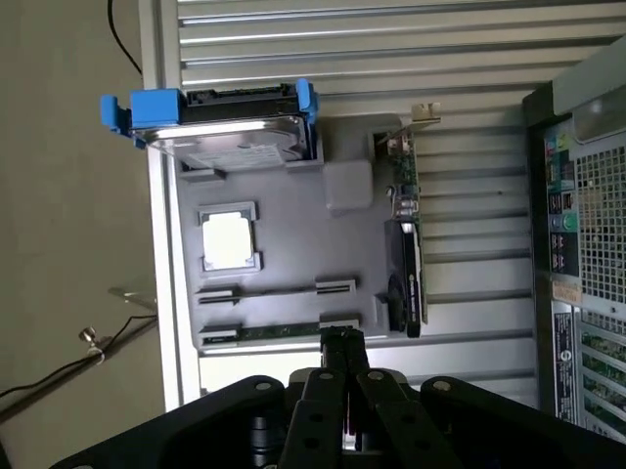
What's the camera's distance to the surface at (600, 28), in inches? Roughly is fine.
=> 14 in
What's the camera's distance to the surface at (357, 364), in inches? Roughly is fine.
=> 5 in
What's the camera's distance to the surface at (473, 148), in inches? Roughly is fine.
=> 14 in
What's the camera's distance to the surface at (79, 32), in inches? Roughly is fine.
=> 49 in
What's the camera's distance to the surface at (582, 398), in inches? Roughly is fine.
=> 14 in
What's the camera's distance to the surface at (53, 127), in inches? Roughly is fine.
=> 50 in
